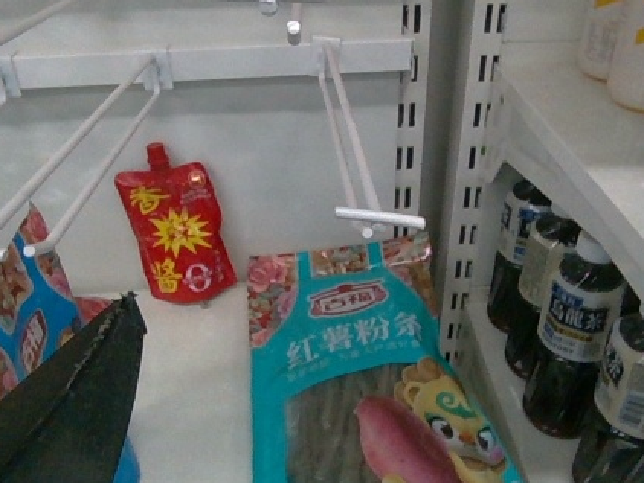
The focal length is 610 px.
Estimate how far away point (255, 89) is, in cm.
57.3
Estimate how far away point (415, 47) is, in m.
0.583
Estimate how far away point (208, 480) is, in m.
0.474
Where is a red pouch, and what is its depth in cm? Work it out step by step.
Location: (171, 204)
Edges: (150, 144), (202, 301)
Span in pixels = √((202 - 150)² + (301 - 144)²) = 165 px
Real span ≈ 17.6 cm
Distance from the camera = focal length × real span / span in pixels = 610 × 17.6 / 165 = 65.1 cm
